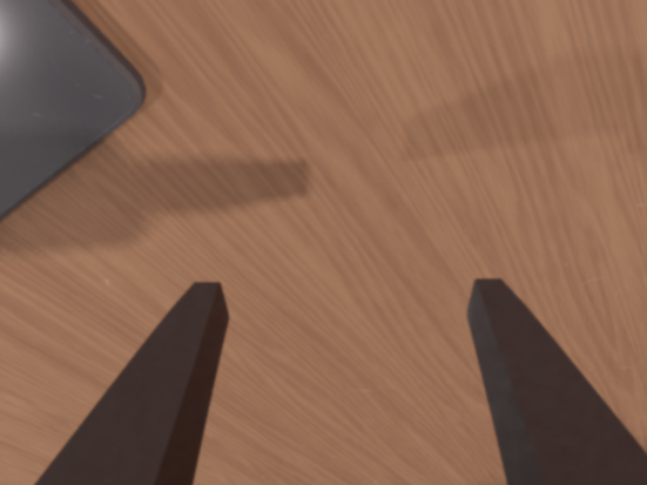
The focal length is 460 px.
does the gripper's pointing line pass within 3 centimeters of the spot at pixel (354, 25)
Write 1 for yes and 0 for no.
0
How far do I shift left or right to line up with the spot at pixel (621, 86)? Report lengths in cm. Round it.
right by 9 centimeters
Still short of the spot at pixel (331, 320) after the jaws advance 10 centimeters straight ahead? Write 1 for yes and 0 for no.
0
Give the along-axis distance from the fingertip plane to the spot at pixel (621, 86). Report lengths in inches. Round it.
approximately 3 inches
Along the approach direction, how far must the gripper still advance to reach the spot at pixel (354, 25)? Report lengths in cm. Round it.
approximately 7 centimeters
